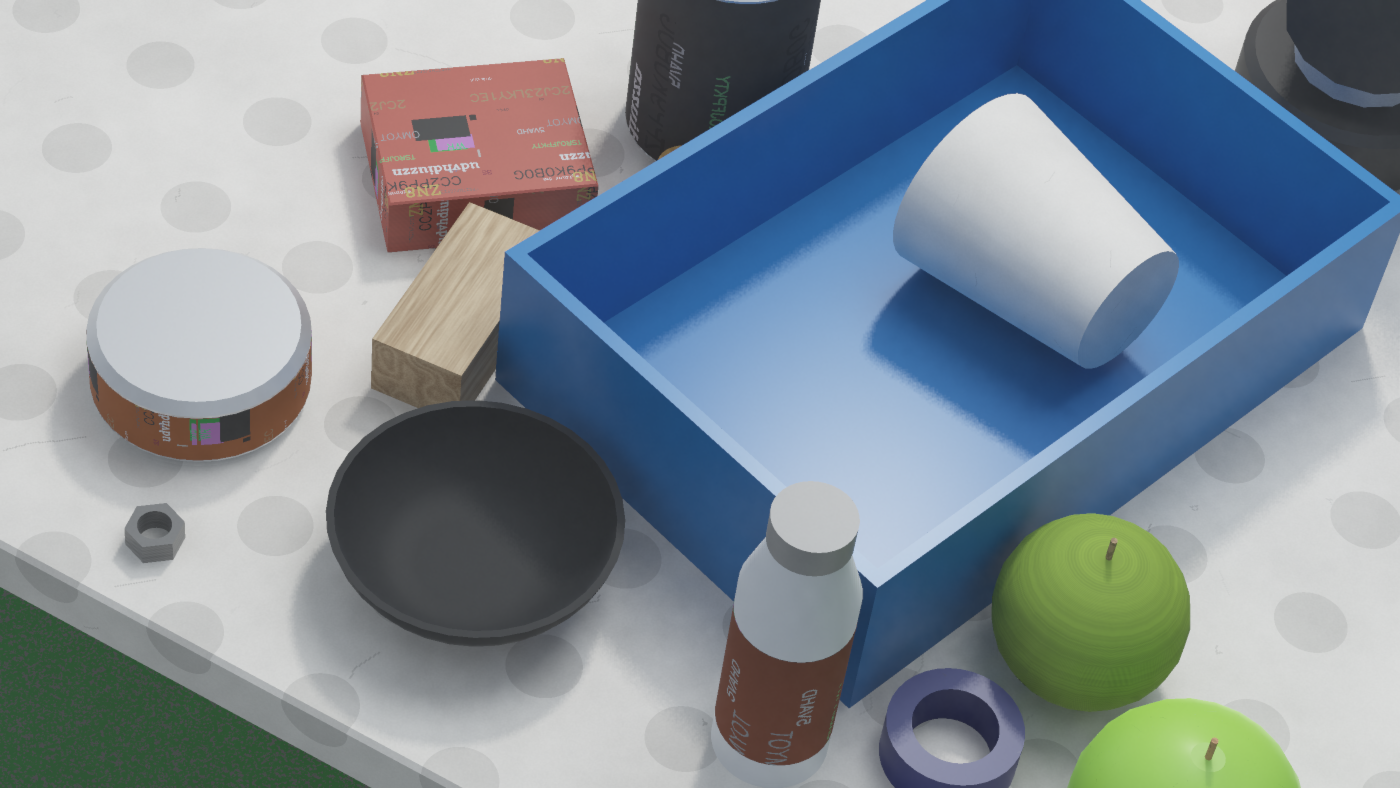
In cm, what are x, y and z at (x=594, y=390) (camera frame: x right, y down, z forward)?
(-4.0, -0.1, 119.8)

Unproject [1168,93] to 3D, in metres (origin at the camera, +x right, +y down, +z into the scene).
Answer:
(0.195, -0.125, 1.328)

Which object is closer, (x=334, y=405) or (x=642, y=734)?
(x=642, y=734)

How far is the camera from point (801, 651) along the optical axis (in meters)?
1.081

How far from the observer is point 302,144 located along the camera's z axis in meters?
1.326

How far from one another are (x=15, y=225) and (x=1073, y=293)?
0.423 m

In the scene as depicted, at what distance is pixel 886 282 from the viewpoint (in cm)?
130.4

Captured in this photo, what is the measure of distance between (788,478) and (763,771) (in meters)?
0.140

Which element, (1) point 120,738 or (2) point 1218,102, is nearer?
(2) point 1218,102

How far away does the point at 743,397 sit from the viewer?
1.258 metres

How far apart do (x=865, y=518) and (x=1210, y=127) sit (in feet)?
0.773

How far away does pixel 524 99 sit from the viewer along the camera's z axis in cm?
131.4

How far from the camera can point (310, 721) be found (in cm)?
115.2

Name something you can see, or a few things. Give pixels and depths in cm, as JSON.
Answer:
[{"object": "bottle", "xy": [789, 639], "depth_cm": 107.6}, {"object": "nut", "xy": [154, 520], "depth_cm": 118.9}]

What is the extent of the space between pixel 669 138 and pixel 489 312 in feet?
0.426

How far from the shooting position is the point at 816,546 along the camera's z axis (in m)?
1.050

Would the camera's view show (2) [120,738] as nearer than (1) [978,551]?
No

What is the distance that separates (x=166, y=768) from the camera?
6.652 ft
